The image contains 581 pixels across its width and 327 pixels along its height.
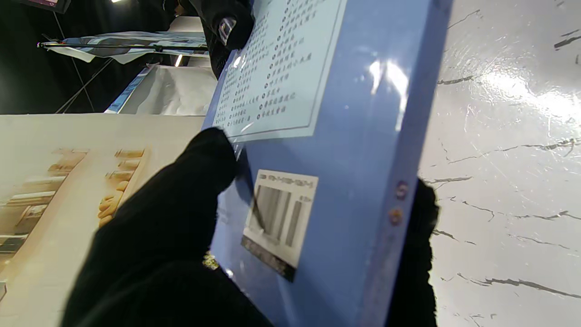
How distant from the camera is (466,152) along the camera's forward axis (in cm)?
21.5

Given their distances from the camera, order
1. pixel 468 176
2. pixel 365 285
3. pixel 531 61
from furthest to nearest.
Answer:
pixel 468 176, pixel 531 61, pixel 365 285

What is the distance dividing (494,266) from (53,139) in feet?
4.14

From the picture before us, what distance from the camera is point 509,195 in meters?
0.18

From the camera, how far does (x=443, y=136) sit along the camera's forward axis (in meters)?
0.24

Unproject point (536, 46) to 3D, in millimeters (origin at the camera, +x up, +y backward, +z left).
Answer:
(83, -160, -169)

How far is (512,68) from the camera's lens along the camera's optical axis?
0.18m

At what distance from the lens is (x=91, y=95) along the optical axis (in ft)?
13.60

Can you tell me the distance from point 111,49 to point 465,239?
1812 mm

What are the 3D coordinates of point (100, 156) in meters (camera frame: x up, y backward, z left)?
(0.055, -0.866, 0.632)

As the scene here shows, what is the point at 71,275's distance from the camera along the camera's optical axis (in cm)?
53.7

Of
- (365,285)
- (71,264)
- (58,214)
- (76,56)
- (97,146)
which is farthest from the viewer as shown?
(76,56)

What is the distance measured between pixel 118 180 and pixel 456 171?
2.859ft

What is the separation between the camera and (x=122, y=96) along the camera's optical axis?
2.23 m

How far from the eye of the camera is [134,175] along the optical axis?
2.626 feet

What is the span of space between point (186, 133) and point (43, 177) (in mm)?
473

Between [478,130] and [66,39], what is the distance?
2022 mm

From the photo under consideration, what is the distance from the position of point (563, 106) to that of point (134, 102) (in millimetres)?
2577

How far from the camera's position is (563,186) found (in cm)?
15.1

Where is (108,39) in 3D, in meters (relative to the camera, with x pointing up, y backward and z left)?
(0.815, -1.516, 1.066)

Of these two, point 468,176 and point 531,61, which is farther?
point 468,176

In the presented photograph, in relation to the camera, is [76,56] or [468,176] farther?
[76,56]

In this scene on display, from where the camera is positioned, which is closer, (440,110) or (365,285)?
(365,285)
